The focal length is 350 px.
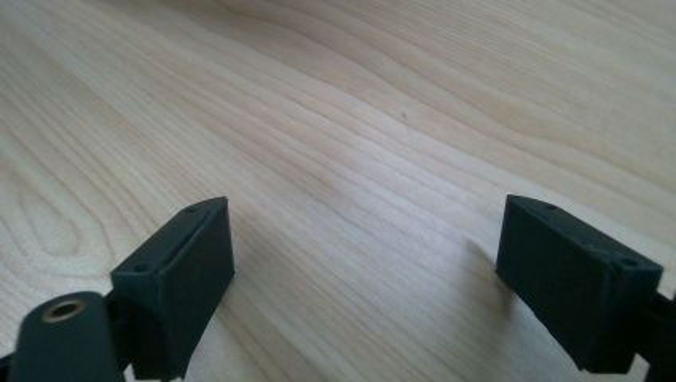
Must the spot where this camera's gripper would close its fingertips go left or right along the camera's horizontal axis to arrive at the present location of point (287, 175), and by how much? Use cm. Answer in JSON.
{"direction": "left", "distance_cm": 2.6}

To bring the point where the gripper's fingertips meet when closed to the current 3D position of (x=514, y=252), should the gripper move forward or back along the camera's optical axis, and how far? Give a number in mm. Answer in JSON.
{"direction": "back", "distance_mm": 30}

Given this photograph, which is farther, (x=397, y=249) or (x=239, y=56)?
(x=239, y=56)

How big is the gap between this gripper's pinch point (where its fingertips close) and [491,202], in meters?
0.043

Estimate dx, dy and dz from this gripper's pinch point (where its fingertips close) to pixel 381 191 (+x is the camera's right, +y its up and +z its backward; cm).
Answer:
(0.6, 0.6, -0.5)

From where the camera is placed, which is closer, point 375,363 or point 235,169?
point 375,363

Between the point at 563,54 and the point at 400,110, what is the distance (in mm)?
82

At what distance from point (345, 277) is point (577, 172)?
0.298 feet

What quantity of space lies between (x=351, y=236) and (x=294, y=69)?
0.077 meters

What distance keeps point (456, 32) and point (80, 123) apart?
0.160 metres

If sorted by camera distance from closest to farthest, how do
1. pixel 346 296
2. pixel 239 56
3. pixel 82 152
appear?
pixel 346 296
pixel 82 152
pixel 239 56

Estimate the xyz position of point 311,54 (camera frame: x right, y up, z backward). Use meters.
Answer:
(-0.011, 0.058, -0.148)

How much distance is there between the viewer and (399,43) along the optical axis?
153 mm

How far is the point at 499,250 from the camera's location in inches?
4.06

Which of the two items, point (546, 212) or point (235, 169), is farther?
point (235, 169)

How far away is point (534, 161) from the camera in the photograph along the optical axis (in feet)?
0.406

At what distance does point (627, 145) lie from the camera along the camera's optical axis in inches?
5.03

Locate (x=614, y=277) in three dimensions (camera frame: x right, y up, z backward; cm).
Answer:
(4.7, -1.5, -5.8)

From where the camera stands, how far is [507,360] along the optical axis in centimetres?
9.2

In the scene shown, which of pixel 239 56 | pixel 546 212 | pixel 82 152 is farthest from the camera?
pixel 239 56

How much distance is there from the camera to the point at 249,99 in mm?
135

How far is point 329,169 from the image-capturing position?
0.121m

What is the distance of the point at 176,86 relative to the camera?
0.452 feet

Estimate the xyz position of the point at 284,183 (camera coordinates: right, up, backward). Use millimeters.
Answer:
(-18, 2, -118)

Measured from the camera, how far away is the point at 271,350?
9.2 centimetres

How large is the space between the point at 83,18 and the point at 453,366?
203mm

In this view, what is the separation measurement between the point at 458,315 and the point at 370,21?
13.1cm
